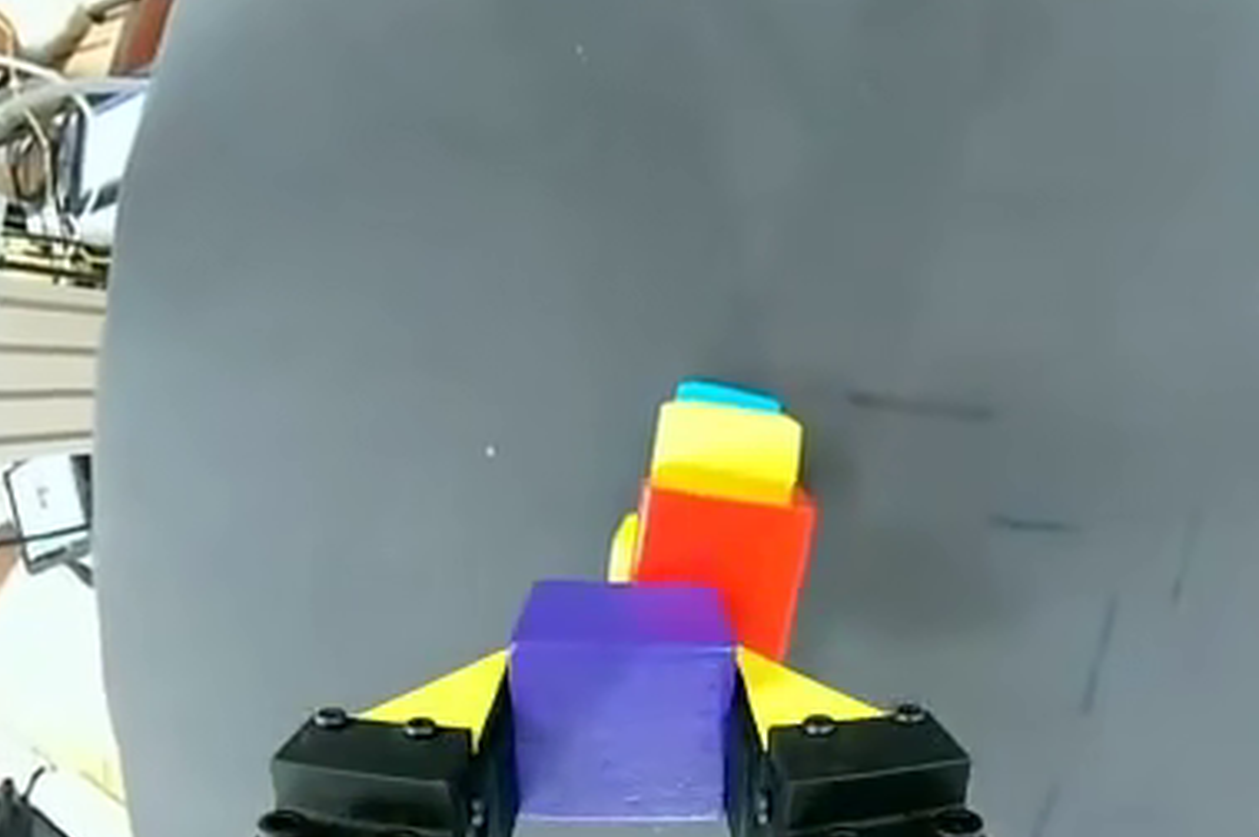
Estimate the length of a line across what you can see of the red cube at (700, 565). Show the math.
Real span ≈ 2.9 cm
Endpoints: (638, 558), (803, 577)
Apparent span = √((803 − 638)² + (577 − 558)²) = 166 px
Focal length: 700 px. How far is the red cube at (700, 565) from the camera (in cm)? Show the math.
Distance = focal length × real span ÷ apparent span = 700 × 2.9 ÷ 166 = 12.2 cm
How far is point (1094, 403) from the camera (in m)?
0.216
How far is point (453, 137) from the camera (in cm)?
24.4
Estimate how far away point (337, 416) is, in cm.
25.3
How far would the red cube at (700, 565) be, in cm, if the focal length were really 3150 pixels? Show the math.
Distance = focal length × real span ÷ apparent span = 3150 × 2.9 ÷ 166 = 55.0 cm
